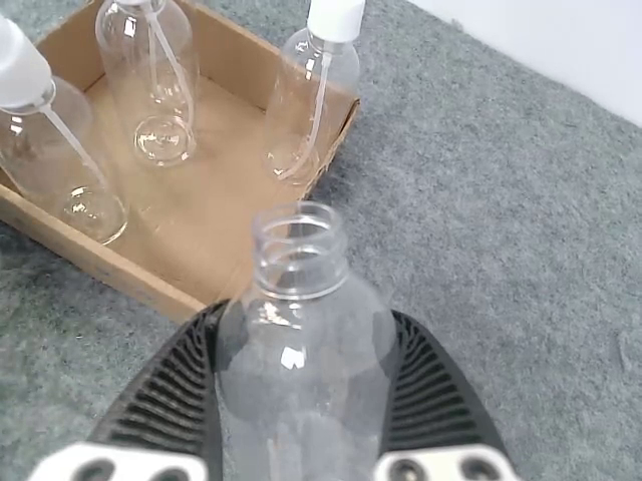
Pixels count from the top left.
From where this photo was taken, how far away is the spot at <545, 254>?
The depth is 37.8 cm.

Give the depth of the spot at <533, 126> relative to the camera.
About 43.5 cm.

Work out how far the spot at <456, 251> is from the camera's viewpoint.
About 36.0 cm from the camera.

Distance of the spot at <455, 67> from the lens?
It's about 44.5 cm away.

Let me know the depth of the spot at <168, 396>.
Maybe 9.3 cm.

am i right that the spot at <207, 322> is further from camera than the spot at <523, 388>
No.

